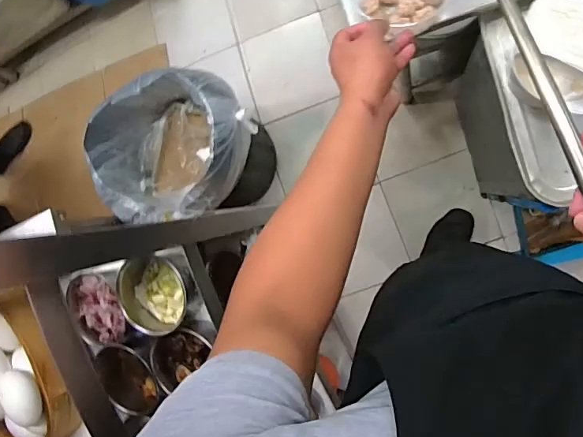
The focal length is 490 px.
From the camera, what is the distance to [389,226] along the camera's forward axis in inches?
59.70

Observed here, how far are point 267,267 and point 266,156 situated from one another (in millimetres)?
1121

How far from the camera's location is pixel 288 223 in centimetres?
46.6

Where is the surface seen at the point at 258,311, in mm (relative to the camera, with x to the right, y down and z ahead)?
(-32, 84, 433)

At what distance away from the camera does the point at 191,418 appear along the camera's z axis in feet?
0.937

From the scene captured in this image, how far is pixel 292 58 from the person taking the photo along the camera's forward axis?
1565mm

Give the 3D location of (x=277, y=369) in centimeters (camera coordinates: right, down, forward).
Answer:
(-1.4, 11.1, 34.8)

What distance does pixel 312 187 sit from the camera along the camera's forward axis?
47.0 centimetres

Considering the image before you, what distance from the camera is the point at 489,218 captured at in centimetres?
140.1

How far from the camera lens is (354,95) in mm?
495

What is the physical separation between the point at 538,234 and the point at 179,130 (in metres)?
0.976

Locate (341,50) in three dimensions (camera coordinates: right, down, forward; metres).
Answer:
(0.054, -0.194, 0.538)

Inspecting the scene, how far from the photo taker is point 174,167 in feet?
4.446

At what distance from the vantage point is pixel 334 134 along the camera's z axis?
49.1cm

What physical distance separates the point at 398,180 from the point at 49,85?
1.521 meters
